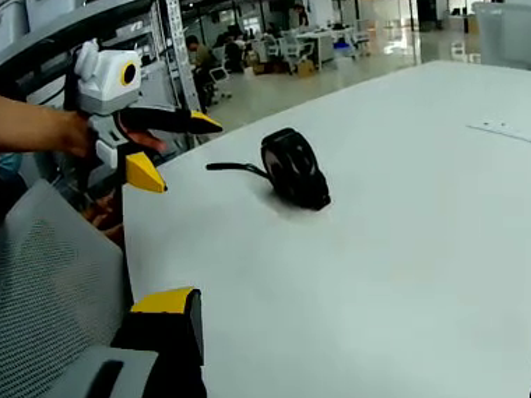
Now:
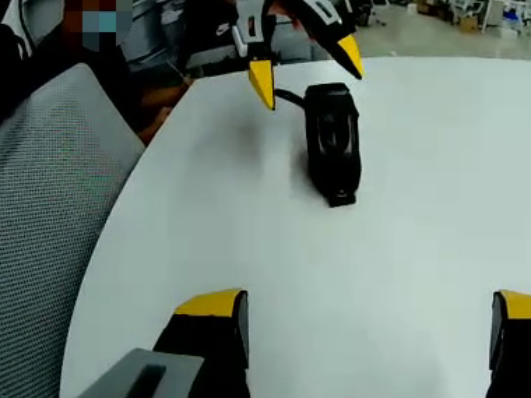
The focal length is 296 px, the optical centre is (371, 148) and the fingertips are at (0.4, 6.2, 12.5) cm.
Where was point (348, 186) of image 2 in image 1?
[324, 192]
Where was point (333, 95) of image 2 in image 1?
[280, 140]
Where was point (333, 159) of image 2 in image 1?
[305, 178]
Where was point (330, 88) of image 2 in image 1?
[276, 136]
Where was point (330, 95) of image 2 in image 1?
[278, 141]
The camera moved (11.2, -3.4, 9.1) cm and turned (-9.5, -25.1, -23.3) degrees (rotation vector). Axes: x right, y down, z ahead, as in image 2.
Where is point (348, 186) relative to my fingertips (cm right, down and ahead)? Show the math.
Match in image 1: (324, 192)
Lens distortion: small
Corrected for the turn = (324, 192) rotated by (9.5, 25.1, 23.3) degrees = (449, 148)
Disparity in x = 449 - 348 = 101 px
Pixels from centre = 449 - 371 = 78 px
Depth = (focal length * move right - pixels from centre * move ahead) / disparity = (296 * 11.2 - 78 * 9.1) / 101 = (3315.2 - 709.8) / 101 = 2605.4 / 101 = 25.8 cm
Right of the camera = (x - centre x) * depth / focal length = (348 - 371) * 25.8 / 296 = -2.0 cm
Down from the camera = (y - centre y) * depth / focal length = (186 - 148) * 25.8 / 296 = 3.3 cm
From the fingertips = (right, down, depth) - fingertips = (-2.0, 3.3, 25.8) - (0.4, 6.2, 12.5) = (-2.4, -2.9, 13.3) cm
Between the fingers? no
